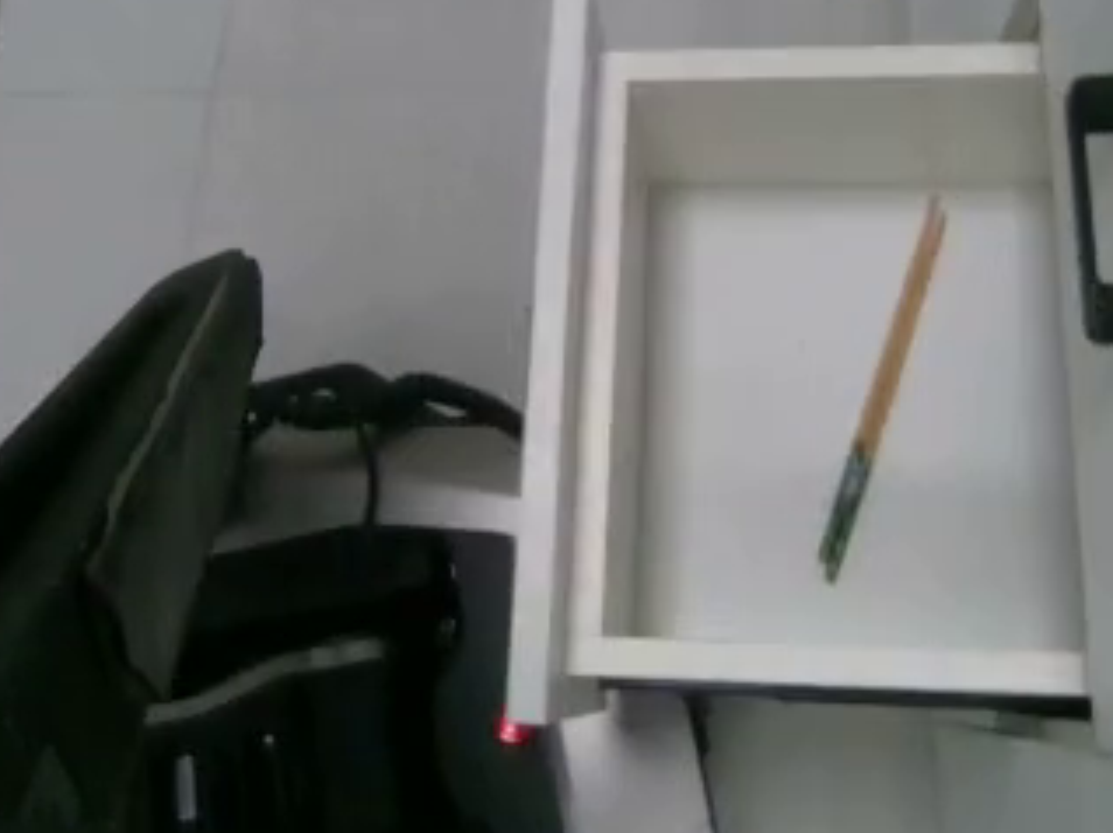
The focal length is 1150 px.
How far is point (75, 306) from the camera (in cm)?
128.6
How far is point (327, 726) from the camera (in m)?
0.869
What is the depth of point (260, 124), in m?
1.310
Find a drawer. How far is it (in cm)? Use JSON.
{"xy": [747, 166], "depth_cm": 70.7}
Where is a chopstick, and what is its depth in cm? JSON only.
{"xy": [936, 208], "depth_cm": 72.3}
